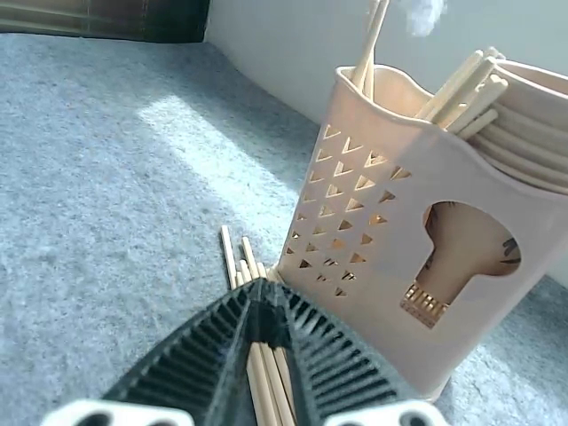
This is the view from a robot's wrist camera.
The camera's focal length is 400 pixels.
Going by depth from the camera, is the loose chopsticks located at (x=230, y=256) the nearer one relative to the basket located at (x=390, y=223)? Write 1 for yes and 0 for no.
0
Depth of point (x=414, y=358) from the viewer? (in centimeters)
Somewhere near 24.2 cm.
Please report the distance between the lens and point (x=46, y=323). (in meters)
The depth is 0.224 m.
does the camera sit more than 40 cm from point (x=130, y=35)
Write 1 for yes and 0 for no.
1
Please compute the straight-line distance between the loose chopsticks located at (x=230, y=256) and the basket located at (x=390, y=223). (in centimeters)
Roughly 13.4 cm in a straight line.
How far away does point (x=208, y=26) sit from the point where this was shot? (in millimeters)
Somewhere near 726 mm.
